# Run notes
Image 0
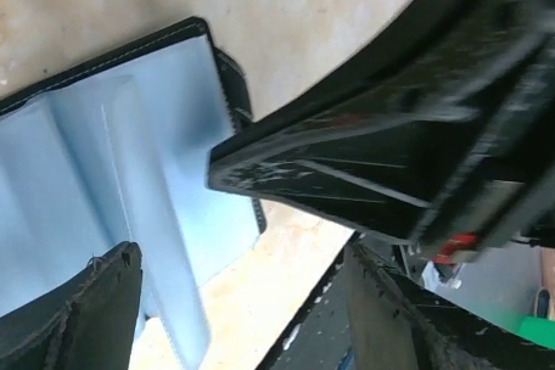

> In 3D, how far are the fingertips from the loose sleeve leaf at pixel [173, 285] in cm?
3.9
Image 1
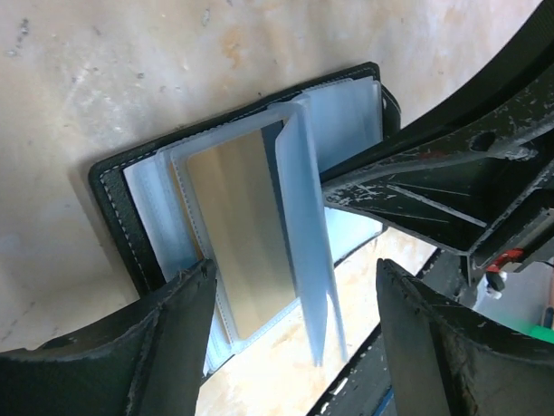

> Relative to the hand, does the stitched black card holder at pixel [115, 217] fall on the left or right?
left
